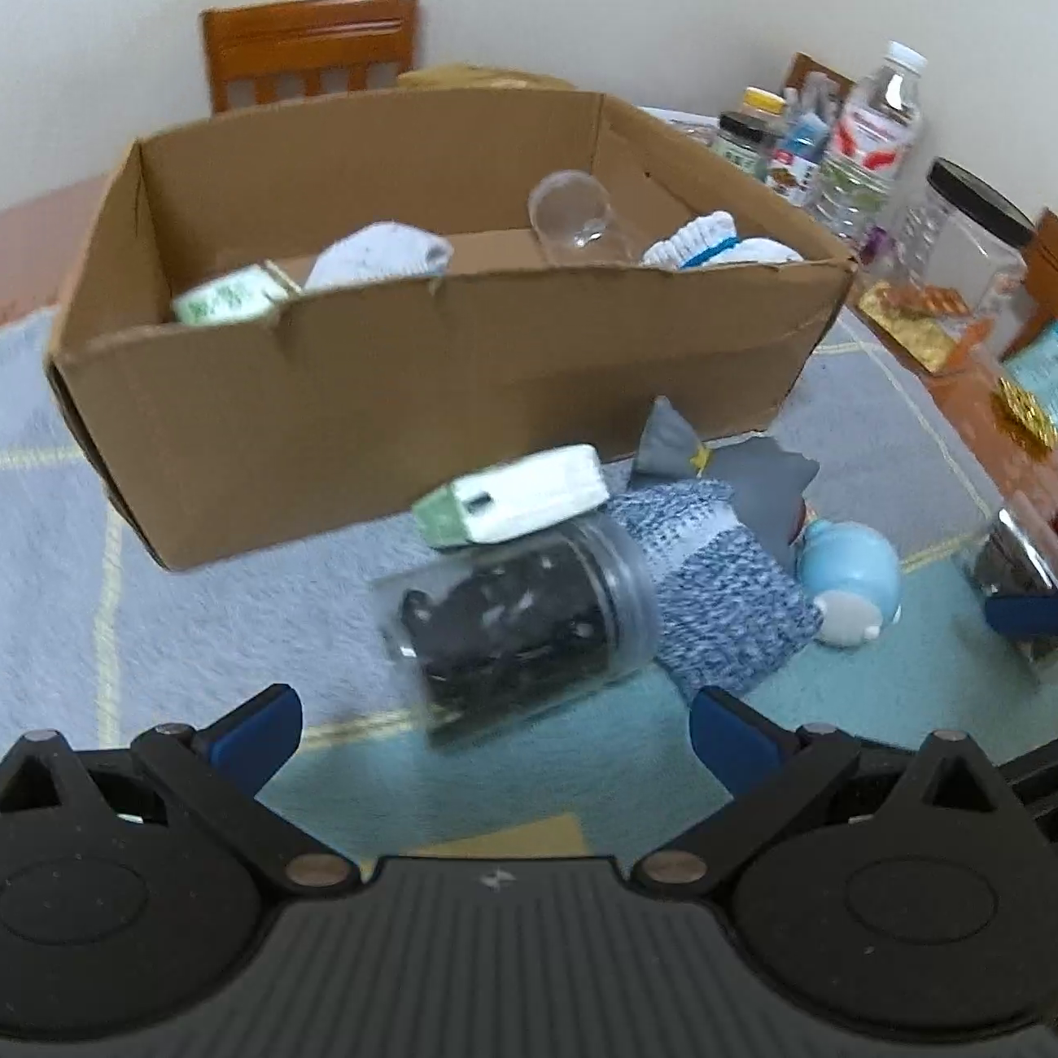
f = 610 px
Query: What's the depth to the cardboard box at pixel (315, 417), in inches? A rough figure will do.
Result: 7
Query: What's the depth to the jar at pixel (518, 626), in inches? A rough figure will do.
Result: 6
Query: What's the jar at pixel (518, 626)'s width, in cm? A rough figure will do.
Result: 5
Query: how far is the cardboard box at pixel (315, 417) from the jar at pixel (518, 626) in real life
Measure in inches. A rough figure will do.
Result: 3
